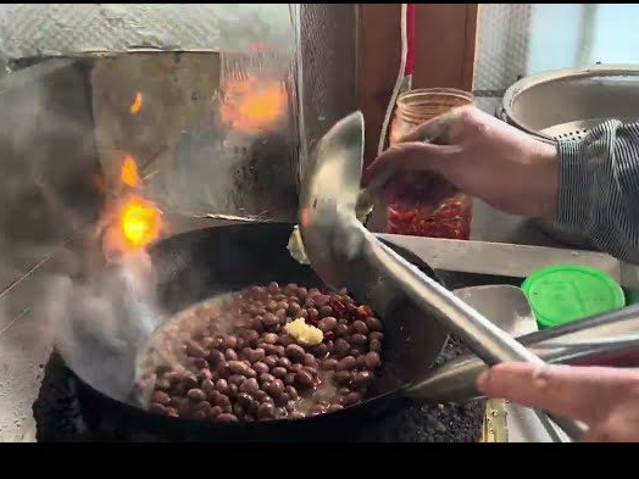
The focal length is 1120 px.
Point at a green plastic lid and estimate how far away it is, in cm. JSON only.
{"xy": [571, 294], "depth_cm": 103.3}
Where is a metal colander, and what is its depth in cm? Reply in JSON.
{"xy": [572, 129], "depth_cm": 121.3}
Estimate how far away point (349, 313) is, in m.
1.089
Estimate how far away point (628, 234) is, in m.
0.967
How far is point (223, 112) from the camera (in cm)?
124.3
